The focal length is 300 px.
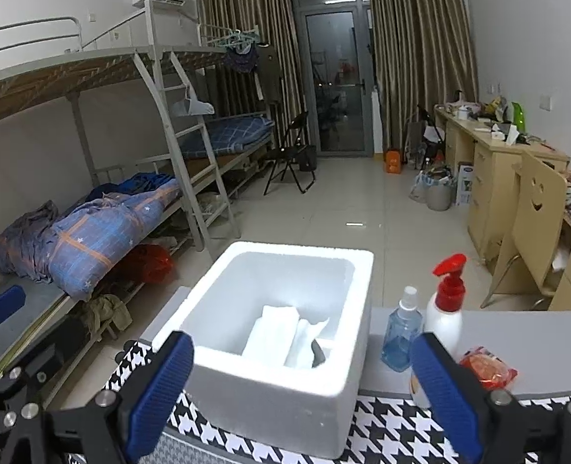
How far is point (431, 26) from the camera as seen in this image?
2.57m

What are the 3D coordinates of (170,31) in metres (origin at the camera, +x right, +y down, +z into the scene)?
(-1.396, -2.403, 2.840)

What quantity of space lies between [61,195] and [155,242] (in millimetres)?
912

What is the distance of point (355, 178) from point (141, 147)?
7.332 feet

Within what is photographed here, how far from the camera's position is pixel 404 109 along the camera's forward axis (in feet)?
10.22

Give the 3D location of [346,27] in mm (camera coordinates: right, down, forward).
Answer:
(698, -2493, 3005)

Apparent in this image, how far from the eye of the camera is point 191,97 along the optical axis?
1809 mm

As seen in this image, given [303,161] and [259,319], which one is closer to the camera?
[259,319]

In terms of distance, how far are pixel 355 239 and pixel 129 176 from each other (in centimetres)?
194.5

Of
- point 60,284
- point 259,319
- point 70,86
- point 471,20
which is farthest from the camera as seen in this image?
point 471,20

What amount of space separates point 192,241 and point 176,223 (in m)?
0.25

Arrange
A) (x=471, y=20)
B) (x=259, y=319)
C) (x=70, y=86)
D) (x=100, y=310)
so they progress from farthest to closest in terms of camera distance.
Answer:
(x=471, y=20) → (x=70, y=86) → (x=100, y=310) → (x=259, y=319)

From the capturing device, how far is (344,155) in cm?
383.6

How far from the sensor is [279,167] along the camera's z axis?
3.55m

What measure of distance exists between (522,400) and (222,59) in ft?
11.26

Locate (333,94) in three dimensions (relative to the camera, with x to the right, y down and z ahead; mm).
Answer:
(579, -1731, 3482)

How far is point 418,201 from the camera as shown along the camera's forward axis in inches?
96.58

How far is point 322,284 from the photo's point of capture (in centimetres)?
34.1

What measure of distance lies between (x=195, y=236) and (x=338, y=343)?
2.07 m

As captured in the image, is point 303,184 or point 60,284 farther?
point 303,184

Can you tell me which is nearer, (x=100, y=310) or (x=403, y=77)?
(x=100, y=310)

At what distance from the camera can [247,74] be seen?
3417 mm

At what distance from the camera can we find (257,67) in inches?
114.72
